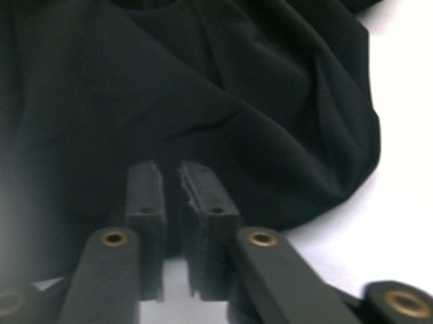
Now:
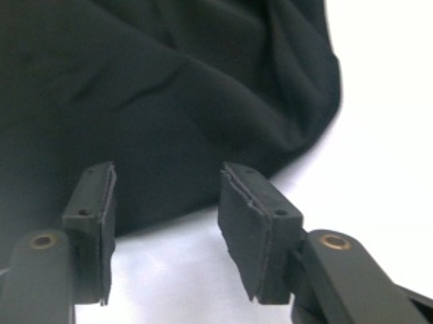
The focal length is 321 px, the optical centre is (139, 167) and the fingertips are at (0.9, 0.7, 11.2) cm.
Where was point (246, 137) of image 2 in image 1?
[288, 181]
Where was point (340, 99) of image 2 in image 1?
[379, 156]
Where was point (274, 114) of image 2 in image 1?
[315, 162]
